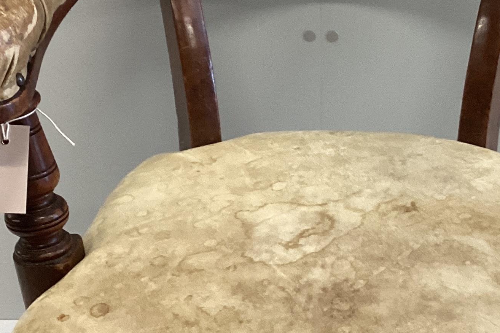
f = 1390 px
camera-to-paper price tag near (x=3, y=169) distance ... 110.7 cm.
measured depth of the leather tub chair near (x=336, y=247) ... 119.8 cm.
